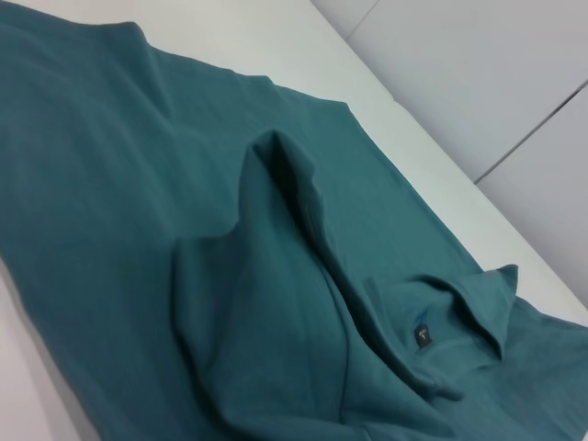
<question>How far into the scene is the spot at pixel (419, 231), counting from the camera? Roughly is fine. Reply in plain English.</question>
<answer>Roughly 584mm.</answer>
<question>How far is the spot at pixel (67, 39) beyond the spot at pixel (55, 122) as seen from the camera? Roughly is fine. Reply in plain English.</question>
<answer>71mm.</answer>
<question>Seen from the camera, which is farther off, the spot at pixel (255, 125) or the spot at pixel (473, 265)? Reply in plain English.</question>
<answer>I'd go with the spot at pixel (473, 265).</answer>
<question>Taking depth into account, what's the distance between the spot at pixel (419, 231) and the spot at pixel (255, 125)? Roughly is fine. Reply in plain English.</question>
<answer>Roughly 211mm in a straight line.</answer>
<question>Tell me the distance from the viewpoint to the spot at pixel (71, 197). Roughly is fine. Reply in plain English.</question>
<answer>About 279mm from the camera.</answer>
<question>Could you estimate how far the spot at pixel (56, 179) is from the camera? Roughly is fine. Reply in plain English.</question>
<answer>Depth: 282mm.</answer>
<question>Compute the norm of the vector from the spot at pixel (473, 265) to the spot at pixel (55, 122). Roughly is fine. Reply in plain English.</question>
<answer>Looks like 461mm.</answer>
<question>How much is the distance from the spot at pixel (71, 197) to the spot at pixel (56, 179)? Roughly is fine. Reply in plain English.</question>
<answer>It's about 12mm.</answer>
